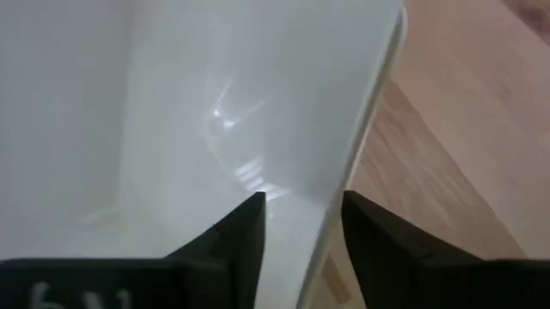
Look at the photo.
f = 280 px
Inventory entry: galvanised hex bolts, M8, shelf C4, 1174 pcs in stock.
how far away is the spot at pixel column 258, row 103 from the camera in this shot
In meters, please. Roughly is fine. Reply in plain English. 0.19 m from the camera.
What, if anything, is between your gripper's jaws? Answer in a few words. The edge of a white object
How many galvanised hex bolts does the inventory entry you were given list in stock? The entry lists 1174 pcs in stock.
From the camera's point of view, is the point at column 309, row 87 more than 0.3 m away? No.
Can you measure the point at column 286, row 183 to the point at column 309, row 87 (meters)? Roughly is fine. Reply in plain English. Somewhere around 0.07 m.
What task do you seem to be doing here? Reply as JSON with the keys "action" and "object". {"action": "grasping by the edge", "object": "smooth white object, possibly a container"}
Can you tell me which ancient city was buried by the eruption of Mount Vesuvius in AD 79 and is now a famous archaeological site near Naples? The city was Pompeii.
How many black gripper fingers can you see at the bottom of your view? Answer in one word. Two
